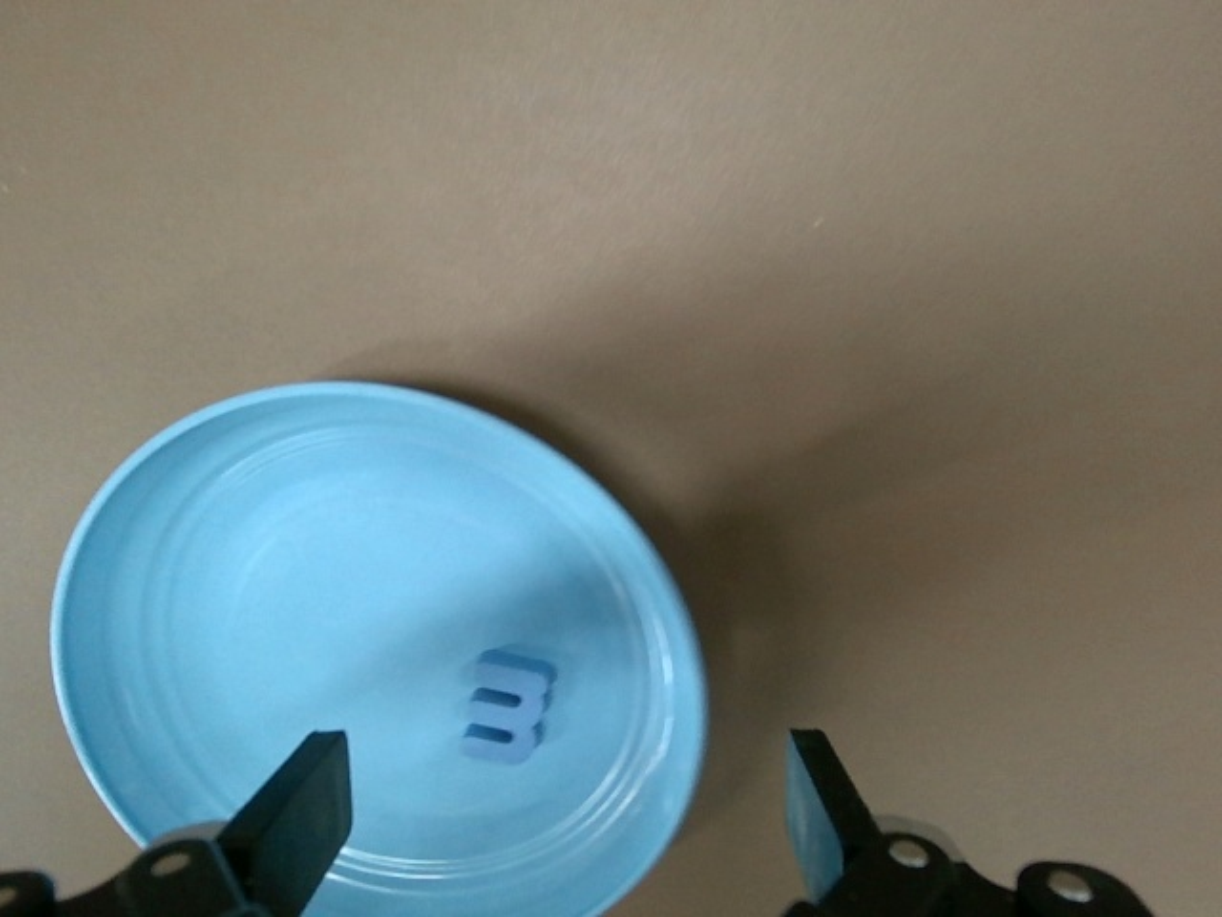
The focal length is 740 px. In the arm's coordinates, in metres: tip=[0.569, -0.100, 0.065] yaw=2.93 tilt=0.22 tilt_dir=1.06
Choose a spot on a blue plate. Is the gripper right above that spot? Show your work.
Blue plate: at (371, 562)
Where the gripper would land: (595, 614)
Offset right in the picture ≈ -0.070 m
Offset up in the picture ≈ 0.015 m
Picture right, in the arm's axes = (cos(yaw), sin(yaw)) = (cos(2.93), sin(2.93)) = (-0.978, 0.210)
Picture up, in the arm's axes = (-sin(yaw), cos(yaw)) = (-0.210, -0.978)
Move = offset right · picture right + offset up · picture up = -0.070 · (-0.978, 0.210) + 0.015 · (-0.210, -0.978) = (0.065, -0.029) m
Target = tip + move = (0.569, -0.100) + (0.065, -0.029) = (0.634, -0.129) m
Distance to move = √(0.065² + (-0.029)²) = 0.071 m
Lined up (within 0.02 m)? 0.071 ≥ 0.02, so no
